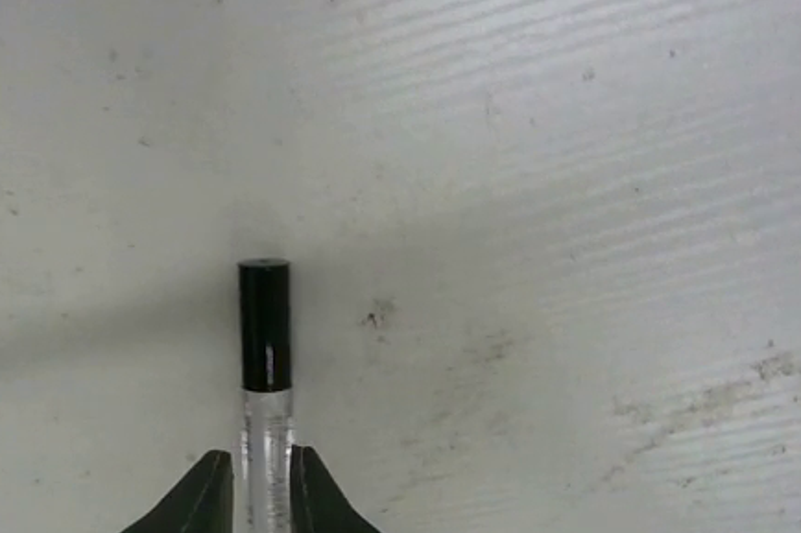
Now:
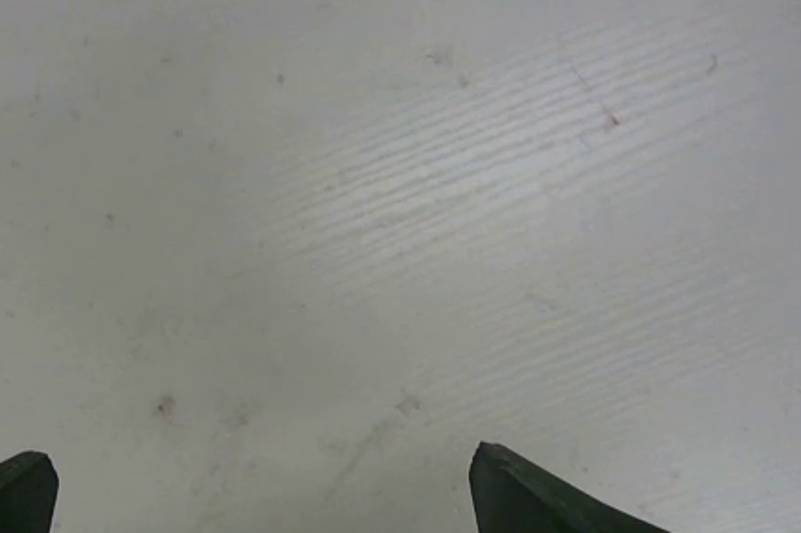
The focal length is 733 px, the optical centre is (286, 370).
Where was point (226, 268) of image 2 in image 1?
[519, 108]
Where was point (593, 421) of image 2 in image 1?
out of view
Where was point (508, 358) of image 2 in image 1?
out of view
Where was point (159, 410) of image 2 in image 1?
[370, 319]
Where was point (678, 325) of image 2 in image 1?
out of view
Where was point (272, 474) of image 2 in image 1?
[529, 436]
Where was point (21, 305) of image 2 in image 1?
[165, 129]
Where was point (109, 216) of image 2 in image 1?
out of view
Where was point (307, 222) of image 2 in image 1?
[681, 43]
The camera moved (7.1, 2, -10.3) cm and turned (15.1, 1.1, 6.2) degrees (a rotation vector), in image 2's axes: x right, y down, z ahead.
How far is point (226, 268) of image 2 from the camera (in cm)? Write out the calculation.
Match in image 1: (519, 108)
Lens distortion: small
Corrected for the turn = (519, 108) rotated by (-15.1, -1.1, -6.2) degrees = (473, 291)
Parallax in x = 473 - 226 = 247 px
Pixels from centre = 473 - 286 = 187 px
Depth = (focal length * move right - pixels from centre * move ahead) / parallax = (733 * 7.1 - 187 * (-10.3)) / 247 = (5204.3 - (-1926.1)) / 247 = 7130.4 / 247 = 28.9 cm
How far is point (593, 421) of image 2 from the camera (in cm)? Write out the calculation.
Match in image 1: out of view, so can't triangulate
Estimated depth: about 26.6 cm
